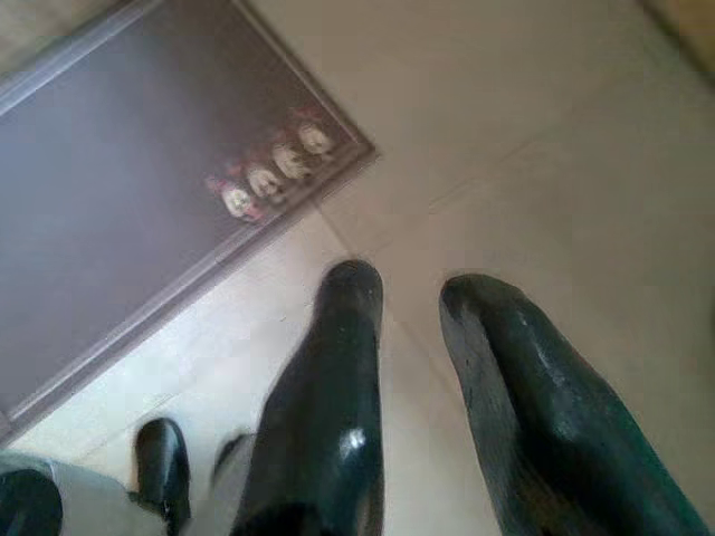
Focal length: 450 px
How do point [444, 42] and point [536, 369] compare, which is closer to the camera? point [536, 369]
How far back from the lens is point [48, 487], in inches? 11.2
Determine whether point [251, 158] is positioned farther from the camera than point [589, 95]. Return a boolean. False
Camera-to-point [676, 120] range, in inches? 34.7
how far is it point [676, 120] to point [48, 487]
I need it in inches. 43.1
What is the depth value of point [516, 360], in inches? 2.6
